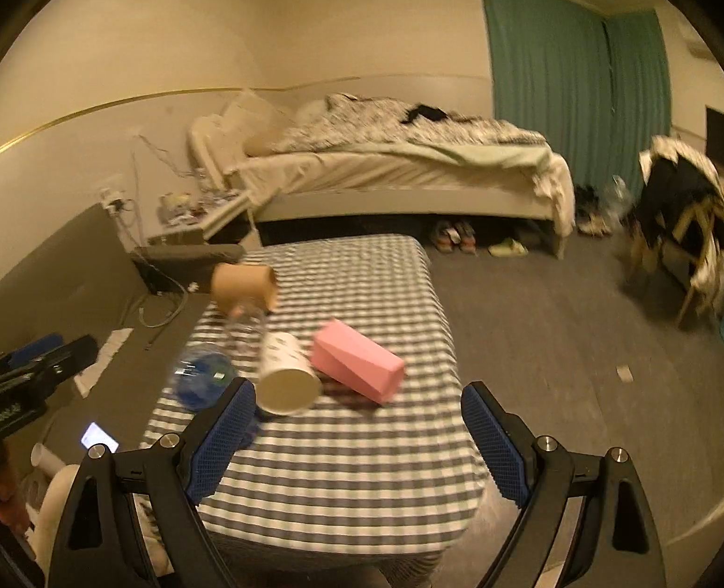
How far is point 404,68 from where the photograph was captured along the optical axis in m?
2.113

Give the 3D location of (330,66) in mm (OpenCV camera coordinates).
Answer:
(-303, -2237, 2171)

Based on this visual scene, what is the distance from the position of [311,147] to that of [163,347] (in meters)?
1.250

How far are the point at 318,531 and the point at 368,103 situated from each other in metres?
2.245

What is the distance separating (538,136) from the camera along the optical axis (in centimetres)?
114.3

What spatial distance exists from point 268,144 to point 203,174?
0.445m

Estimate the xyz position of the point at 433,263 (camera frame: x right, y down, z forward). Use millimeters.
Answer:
(379, -166, 1505)

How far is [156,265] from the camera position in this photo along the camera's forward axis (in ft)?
3.003

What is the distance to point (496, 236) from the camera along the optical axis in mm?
1654

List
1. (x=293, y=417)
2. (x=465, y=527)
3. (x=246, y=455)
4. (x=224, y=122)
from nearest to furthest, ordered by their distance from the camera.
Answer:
1. (x=465, y=527)
2. (x=246, y=455)
3. (x=293, y=417)
4. (x=224, y=122)

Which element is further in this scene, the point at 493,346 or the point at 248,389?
the point at 493,346

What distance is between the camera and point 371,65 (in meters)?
2.131

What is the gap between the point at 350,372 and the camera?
29.3cm

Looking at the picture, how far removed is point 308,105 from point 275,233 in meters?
1.013

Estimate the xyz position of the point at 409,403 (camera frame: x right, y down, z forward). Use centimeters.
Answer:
(5.3, 12.1, 30.1)

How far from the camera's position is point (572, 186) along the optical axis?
1.206 metres

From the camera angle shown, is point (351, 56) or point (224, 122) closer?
point (224, 122)

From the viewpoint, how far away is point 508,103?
2173 millimetres

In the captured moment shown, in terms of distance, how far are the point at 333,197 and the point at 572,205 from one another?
1.335 metres

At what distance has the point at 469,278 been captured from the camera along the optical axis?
1369mm

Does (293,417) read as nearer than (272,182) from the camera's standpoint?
Yes

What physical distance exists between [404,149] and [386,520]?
145.9cm

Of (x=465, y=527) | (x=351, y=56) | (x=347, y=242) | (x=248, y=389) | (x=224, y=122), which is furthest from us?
(x=351, y=56)
